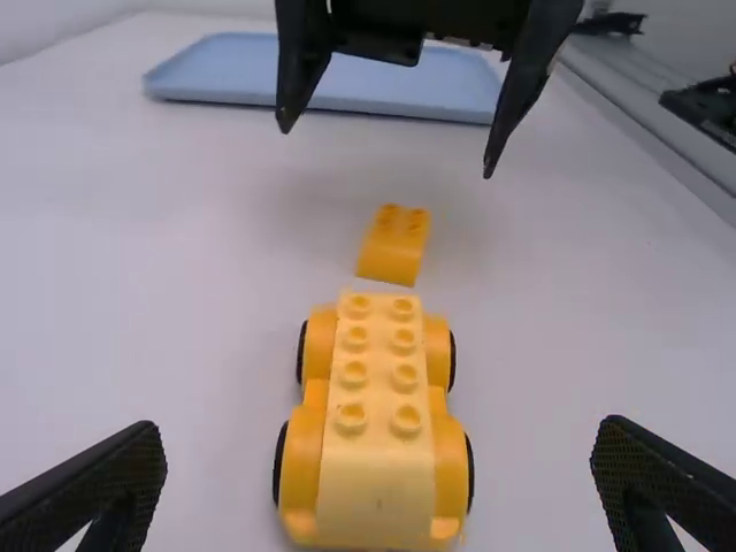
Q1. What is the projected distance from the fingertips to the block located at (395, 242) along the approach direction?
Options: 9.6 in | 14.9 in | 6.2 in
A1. 6.2 in

